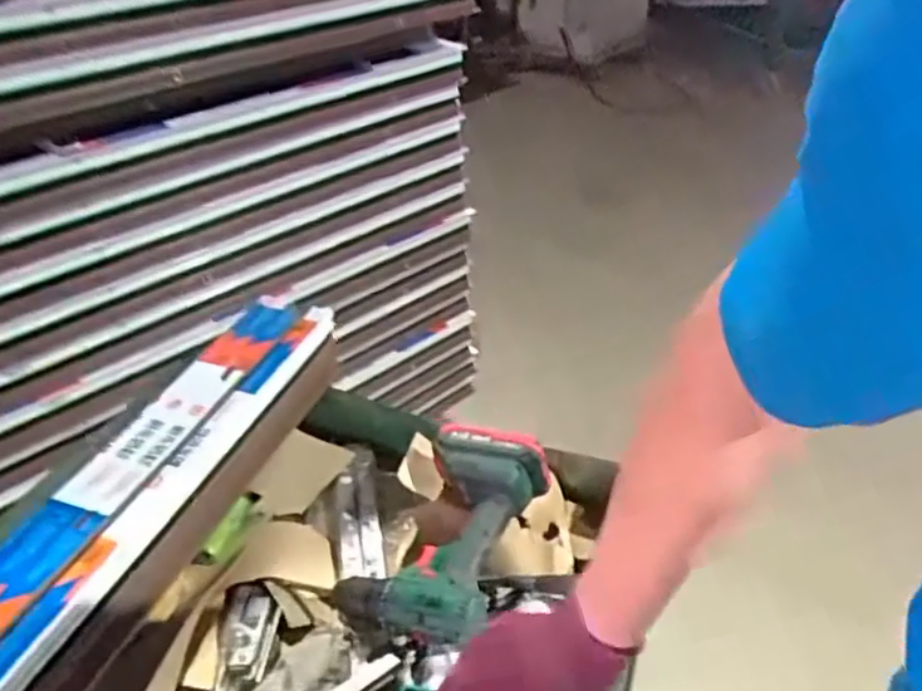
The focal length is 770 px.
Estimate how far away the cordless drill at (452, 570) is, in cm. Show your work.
Edge pixels: (524, 434), (389, 634)
Physical size ≈ 24.1 cm
Apparent size = sqrt((524 - 389)^2 + (634 - 434)^2) = 241 px
Distance = focal length * physical size / apparent size = 770 * 24.1 / 241 = 77.0 cm
